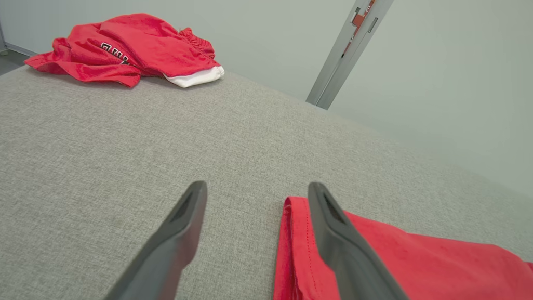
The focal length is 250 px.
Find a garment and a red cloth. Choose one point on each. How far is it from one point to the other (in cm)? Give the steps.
Garment: at (128, 47), depth ≈ 29.5 cm
Red cloth: at (481, 294), depth ≈ 20.6 cm
Gap across the image ≈ 42.3 cm
Depth gap = 29.5 - 20.6 = 8.9 cm
Total distance = √(gap across the image² + depth gap²) = √(42.3² + 8.9²) = 43.2 cm
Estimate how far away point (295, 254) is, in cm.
18.1
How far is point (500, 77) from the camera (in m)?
0.617
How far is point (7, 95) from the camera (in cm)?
23.5
